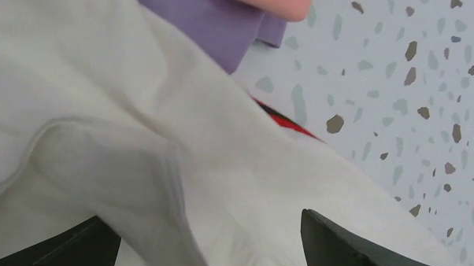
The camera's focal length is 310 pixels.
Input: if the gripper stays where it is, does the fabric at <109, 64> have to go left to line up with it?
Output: no
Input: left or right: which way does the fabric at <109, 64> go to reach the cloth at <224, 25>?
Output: right
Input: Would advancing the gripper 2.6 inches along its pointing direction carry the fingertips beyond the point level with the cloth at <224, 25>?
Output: no
